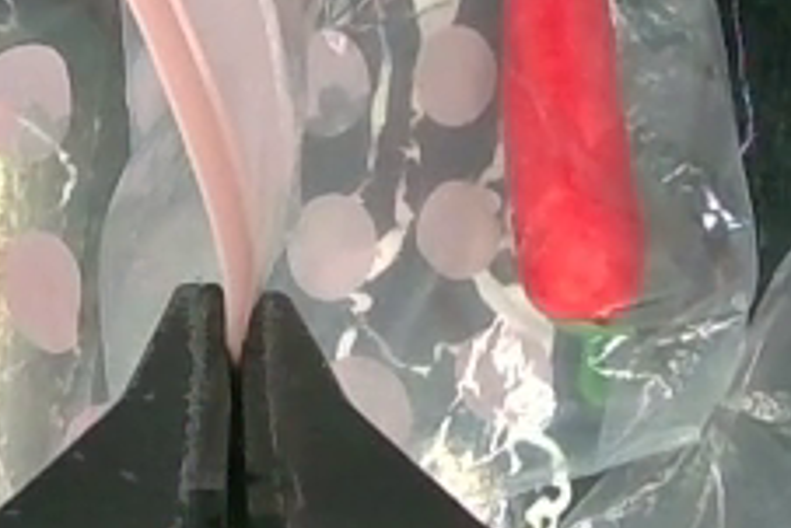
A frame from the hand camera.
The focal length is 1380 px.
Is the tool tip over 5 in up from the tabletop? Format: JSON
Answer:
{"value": true}
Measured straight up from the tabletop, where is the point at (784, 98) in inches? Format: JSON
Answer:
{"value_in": 0.0}
